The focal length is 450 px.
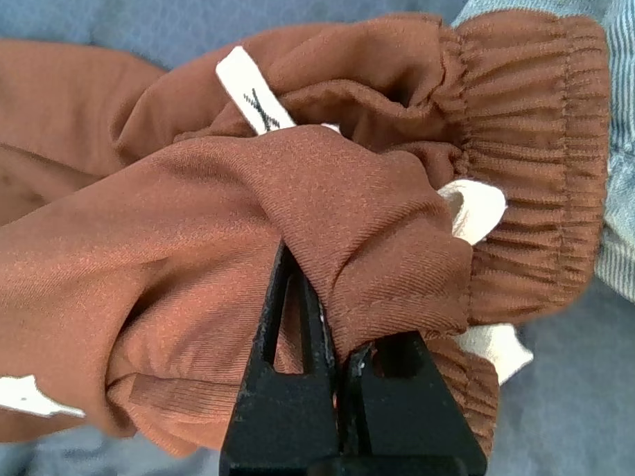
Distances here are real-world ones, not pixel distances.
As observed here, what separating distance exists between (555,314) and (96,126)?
0.708ft

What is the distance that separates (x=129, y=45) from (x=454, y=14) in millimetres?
155

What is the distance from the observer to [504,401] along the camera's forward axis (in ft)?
0.596

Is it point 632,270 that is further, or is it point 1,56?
point 1,56

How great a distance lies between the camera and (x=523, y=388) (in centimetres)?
17.8

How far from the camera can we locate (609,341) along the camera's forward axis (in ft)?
0.539

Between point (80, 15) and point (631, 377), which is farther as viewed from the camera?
point (80, 15)

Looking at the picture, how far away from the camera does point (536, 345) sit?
17.3 centimetres

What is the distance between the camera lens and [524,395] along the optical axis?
0.178 m

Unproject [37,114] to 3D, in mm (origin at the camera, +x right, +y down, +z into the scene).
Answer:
(-141, -62, 215)

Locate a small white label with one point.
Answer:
(250, 90)

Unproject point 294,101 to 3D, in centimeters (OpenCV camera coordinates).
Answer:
(-0.8, -4.4, 14.4)

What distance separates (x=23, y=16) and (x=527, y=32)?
0.262m

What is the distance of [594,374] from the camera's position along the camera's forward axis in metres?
0.168

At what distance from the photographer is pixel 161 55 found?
0.212 m

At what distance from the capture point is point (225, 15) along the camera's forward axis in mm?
198

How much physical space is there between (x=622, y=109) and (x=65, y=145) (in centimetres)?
22.6
